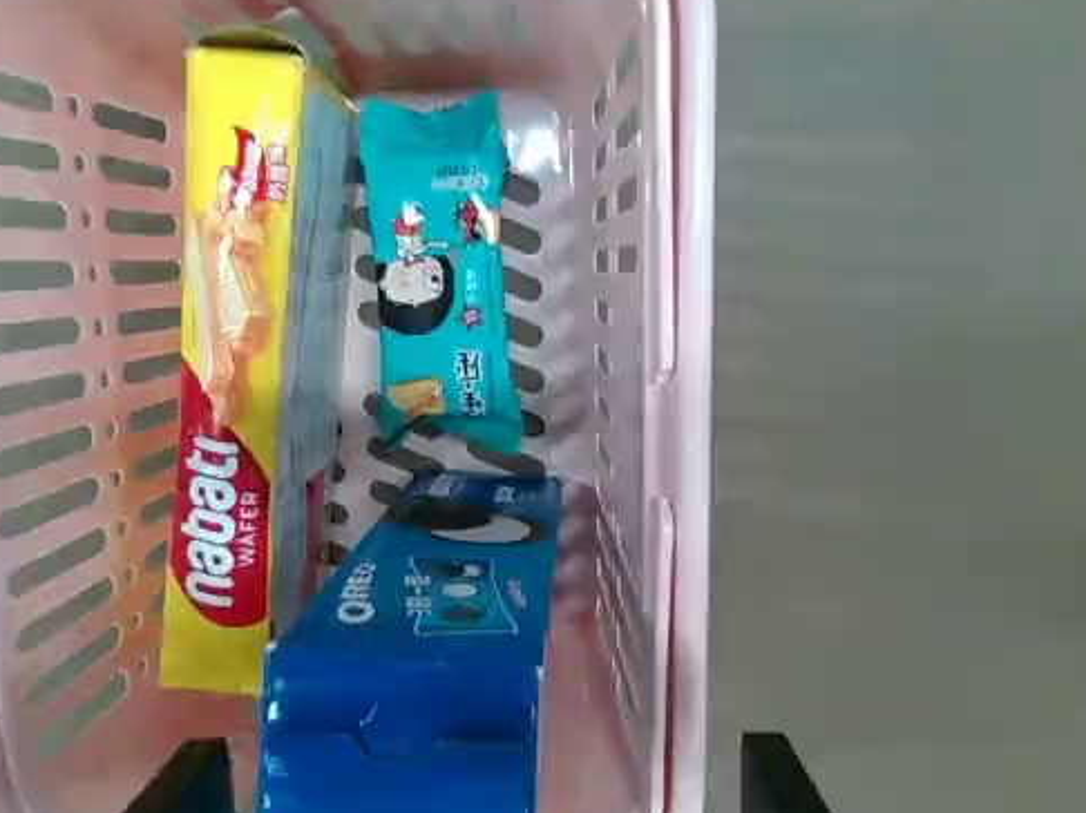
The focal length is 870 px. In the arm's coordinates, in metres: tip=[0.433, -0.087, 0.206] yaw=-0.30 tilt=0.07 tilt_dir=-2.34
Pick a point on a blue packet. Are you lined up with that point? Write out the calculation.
Blue packet: pixel (407, 677)
Where the gripper would land: (509, 650)
Error right in the image: about -0.021 m
Error up in the image: about -0.002 m
Image right, in the arm's axes = (cos(yaw), sin(yaw)) = (cos(-0.30), sin(-0.30)) = (0.955, -0.296)
Image up, in the arm's axes = (-sin(yaw), cos(yaw)) = (0.296, 0.955)
Move = error right * image right + error up * image up = -0.021 * (0.955, -0.296) + (-0.002) * (0.296, 0.955) = (-0.021, 0.004) m
Goal = tip + move = (0.433, -0.087) + (-0.021, 0.004) = (0.412, -0.083) m
Distance to move = sqrt((-0.021)^2 + 0.004^2) = 0.021 m
Lined up (within 0.02 m)? 0.021 >= 0.02, so no
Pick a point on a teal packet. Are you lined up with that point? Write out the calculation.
Teal packet: pixel (432, 164)
Where the gripper would land: (509, 650)
Error right in the image: about -0.034 m
Error up in the image: about 0.123 m
Image right, in the arm's axes = (cos(yaw), sin(yaw)) = (cos(-0.30), sin(-0.30)) = (0.955, -0.296)
Image up, in the arm's axes = (-sin(yaw), cos(yaw)) = (0.296, 0.955)
Move = error right * image right + error up * image up = -0.034 * (0.955, -0.296) + 0.123 * (0.296, 0.955) = (0.004, 0.128) m
Goal = tip + move = (0.433, -0.087) + (0.004, 0.128) = (0.437, 0.041) m
Distance to move = sqrt(0.004^2 + 0.128^2) = 0.128 m
Lined up (within 0.02 m)? 0.128 >= 0.02, so no
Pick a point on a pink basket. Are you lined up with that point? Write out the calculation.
Pink basket: pixel (14, 30)
Where the gripper would land: (509, 650)
Error right in the image: about -0.134 m
Error up in the image: about 0.149 m
Image right, in the arm's axes = (cos(yaw), sin(yaw)) = (cos(-0.30), sin(-0.30)) = (0.955, -0.296)
Image up, in the arm's axes = (-sin(yaw), cos(yaw)) = (0.296, 0.955)
Move = error right * image right + error up * image up = -0.134 * (0.955, -0.296) + 0.149 * (0.296, 0.955) = (-0.084, 0.182) m
Goal = tip + move = (0.433, -0.087) + (-0.084, 0.182) = (0.349, 0.095) m
Distance to move = sqrt((-0.084)^2 + 0.182^2) = 0.200 m
Lined up (within 0.02 m)? 0.200 >= 0.02, so no
